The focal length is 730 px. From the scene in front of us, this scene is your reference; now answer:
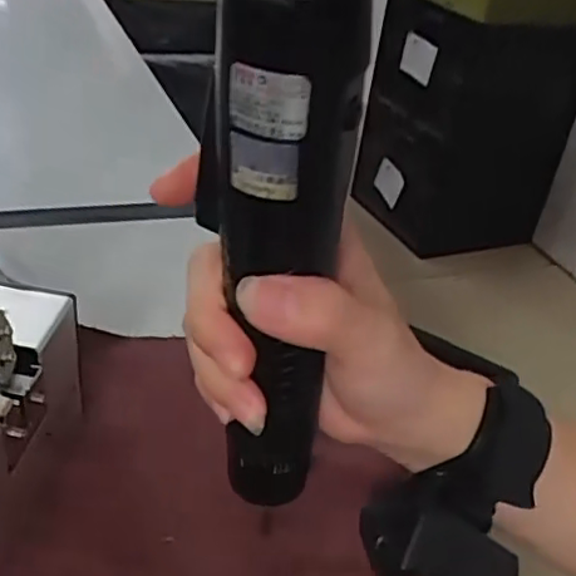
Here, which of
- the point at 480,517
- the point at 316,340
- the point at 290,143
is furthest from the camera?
the point at 480,517

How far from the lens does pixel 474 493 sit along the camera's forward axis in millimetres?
297

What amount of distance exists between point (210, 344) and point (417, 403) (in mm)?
80

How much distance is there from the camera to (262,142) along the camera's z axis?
19.3 cm

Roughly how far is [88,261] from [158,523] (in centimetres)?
23.6

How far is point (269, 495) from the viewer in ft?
0.952

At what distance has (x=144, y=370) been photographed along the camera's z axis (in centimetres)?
40.7

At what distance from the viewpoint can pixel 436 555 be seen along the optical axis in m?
0.288

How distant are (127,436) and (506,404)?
0.599 ft

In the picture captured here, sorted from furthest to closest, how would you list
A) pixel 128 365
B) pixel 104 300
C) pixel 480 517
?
pixel 104 300 > pixel 128 365 > pixel 480 517

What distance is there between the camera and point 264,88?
0.603ft

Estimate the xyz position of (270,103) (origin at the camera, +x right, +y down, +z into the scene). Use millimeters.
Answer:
(-4, -46, 185)

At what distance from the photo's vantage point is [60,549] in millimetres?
301

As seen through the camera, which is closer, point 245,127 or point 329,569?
point 245,127

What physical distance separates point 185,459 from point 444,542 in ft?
0.435

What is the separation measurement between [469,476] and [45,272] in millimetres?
322

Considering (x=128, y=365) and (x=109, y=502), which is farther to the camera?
(x=128, y=365)

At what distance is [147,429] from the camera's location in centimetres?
36.9

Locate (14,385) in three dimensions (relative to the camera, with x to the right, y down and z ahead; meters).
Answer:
(-0.109, 0.039, 0.289)

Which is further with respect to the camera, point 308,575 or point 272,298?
point 308,575

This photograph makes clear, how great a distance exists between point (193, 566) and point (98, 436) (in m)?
0.084

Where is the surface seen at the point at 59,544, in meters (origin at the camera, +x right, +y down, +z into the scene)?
(-0.097, 0.109, 0.302)

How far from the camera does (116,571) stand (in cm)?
30.0
